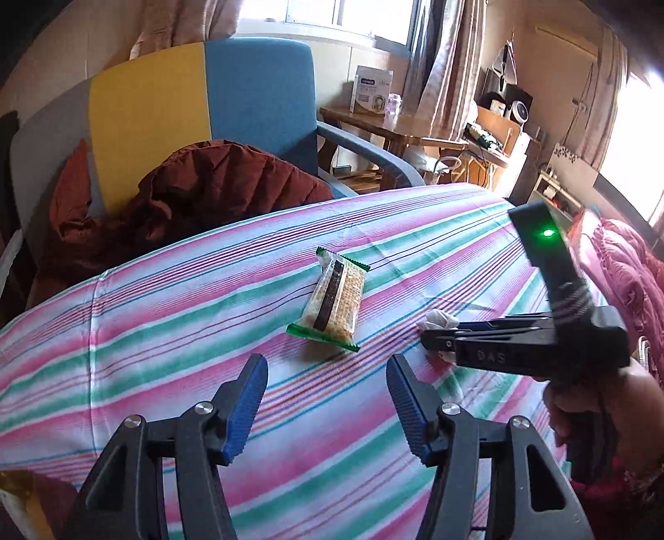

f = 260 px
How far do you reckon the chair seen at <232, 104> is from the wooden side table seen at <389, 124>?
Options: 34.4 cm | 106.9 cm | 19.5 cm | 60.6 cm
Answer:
60.6 cm
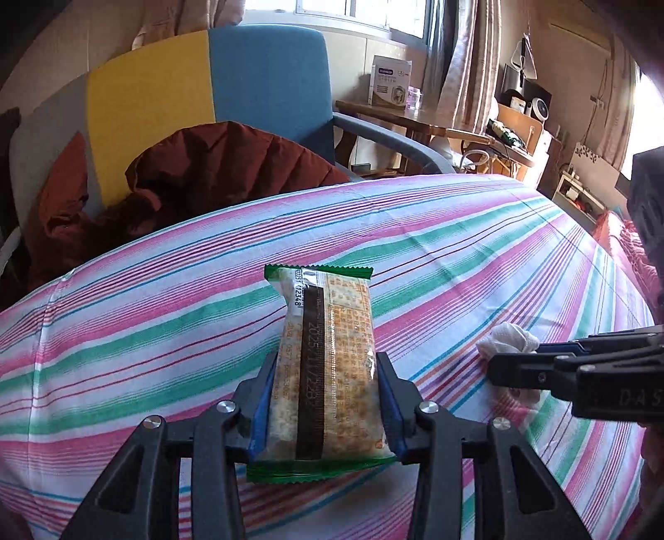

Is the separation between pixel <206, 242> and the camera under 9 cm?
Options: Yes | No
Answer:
No
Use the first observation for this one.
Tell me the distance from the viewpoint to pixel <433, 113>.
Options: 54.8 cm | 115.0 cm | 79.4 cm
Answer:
115.0 cm
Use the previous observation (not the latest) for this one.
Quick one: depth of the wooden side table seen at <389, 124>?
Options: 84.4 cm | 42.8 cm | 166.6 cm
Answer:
84.4 cm
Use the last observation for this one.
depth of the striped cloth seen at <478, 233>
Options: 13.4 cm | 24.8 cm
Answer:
24.8 cm
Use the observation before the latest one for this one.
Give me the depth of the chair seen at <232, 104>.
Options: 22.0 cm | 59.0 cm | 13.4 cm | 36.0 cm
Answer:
59.0 cm
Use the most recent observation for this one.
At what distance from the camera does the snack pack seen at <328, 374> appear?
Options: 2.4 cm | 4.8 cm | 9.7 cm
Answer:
9.7 cm
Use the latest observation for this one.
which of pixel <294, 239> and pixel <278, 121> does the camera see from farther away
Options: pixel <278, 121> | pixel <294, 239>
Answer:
pixel <278, 121>
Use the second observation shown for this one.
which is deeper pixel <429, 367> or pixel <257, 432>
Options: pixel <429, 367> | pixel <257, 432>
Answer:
pixel <429, 367>
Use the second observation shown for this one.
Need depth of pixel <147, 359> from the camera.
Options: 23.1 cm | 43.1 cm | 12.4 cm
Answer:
12.4 cm
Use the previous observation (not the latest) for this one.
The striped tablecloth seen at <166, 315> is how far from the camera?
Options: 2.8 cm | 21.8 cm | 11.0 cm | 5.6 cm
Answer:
21.8 cm
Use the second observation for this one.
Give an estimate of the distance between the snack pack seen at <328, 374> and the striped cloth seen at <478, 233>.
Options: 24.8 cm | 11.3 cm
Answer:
24.8 cm
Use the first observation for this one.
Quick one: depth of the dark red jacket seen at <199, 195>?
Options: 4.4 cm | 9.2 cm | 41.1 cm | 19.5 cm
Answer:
41.1 cm
